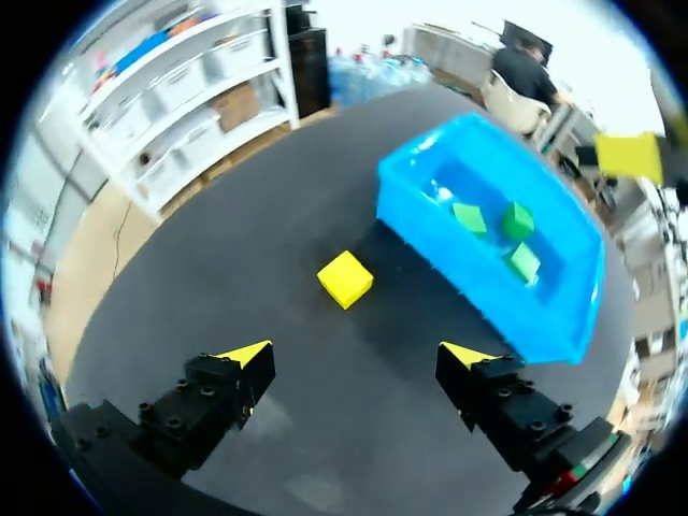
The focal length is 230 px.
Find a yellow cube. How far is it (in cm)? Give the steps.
Location: (344, 280)
Edges: (330, 294), (360, 264)
Size in pixels = sqrt((360 - 330)**2 + (294 - 264)**2) = 42 px
Physical size ~ 3.2 cm
Depth = focal length * physical size / size in pixels = 230 * 3.2 / 42 = 17.5 cm
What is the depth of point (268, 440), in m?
0.141
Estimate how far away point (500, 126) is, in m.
0.317
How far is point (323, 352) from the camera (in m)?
0.175
